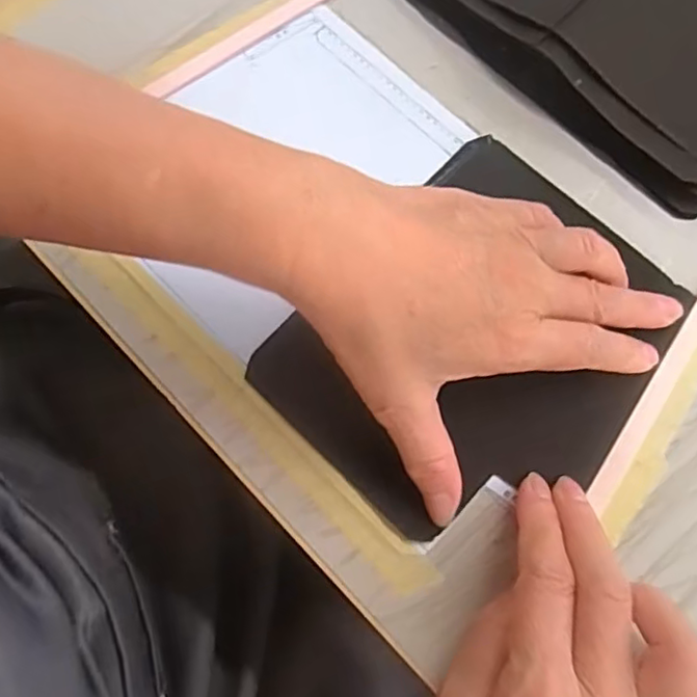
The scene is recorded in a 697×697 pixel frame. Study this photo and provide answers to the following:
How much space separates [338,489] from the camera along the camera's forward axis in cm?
29.8

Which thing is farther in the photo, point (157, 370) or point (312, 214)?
point (157, 370)

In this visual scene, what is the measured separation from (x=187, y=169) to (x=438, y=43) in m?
0.197

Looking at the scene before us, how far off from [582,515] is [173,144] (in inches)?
8.30

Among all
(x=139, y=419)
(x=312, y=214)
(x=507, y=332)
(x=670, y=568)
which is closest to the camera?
(x=312, y=214)

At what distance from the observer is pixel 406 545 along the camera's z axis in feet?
0.957

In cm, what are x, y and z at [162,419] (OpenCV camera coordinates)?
(-12.3, 4.6, 45.6)

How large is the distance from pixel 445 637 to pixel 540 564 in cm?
6.0

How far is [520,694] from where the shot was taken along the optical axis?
0.232 metres

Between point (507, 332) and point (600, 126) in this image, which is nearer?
point (507, 332)

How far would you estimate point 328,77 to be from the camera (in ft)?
1.110

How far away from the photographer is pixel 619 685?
0.761 ft

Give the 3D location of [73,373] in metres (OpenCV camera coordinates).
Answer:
(-0.175, 0.014, 0.436)

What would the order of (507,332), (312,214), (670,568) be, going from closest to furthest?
(312,214)
(507,332)
(670,568)

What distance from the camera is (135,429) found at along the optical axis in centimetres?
45.2

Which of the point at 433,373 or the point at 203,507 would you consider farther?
the point at 203,507

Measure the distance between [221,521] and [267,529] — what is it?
3.1 cm

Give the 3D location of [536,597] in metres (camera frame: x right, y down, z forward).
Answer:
(0.070, 0.091, 0.245)

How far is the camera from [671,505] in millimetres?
285

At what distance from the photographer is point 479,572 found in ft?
0.947

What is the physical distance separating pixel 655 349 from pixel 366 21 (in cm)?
23.1

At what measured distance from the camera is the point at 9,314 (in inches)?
17.51

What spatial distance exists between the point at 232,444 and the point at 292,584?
0.646 feet
